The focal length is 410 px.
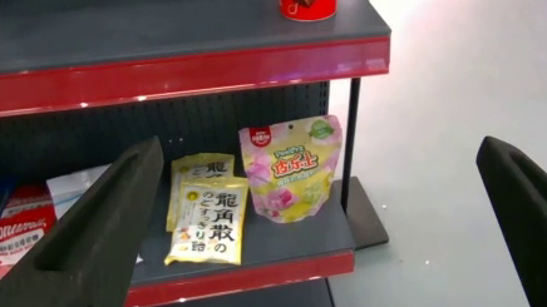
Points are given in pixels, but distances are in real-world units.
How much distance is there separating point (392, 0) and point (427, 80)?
2.826ft

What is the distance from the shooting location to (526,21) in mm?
2504

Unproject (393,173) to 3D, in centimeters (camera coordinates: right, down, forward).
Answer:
(49.3, 8.4, 168.3)

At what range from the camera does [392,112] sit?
1.956m

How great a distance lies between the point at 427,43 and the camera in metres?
2.353

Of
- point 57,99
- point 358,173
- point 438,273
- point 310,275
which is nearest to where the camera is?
point 57,99

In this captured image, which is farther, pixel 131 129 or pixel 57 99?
pixel 131 129

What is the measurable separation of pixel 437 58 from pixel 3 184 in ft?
6.853

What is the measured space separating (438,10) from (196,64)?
258.8 cm

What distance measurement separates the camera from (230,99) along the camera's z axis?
0.865 meters

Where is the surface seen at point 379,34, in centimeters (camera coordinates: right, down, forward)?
(11.6, -12.9, 45.2)

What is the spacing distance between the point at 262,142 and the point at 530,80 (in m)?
1.984

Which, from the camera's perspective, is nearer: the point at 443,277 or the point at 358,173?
the point at 443,277

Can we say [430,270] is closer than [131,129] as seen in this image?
No

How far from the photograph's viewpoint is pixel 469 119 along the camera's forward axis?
1.909 meters

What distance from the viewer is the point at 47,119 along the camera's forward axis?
836mm

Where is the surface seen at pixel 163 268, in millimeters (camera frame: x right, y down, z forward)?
(-192, 204, 733)

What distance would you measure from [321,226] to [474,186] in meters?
1.080

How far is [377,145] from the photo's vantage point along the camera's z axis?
1801 millimetres

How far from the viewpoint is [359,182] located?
1562mm

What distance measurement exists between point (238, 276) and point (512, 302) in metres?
1.008

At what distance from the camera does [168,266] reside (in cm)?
73.6

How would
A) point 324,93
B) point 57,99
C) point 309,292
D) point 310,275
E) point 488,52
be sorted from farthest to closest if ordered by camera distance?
point 488,52 → point 309,292 → point 324,93 → point 310,275 → point 57,99
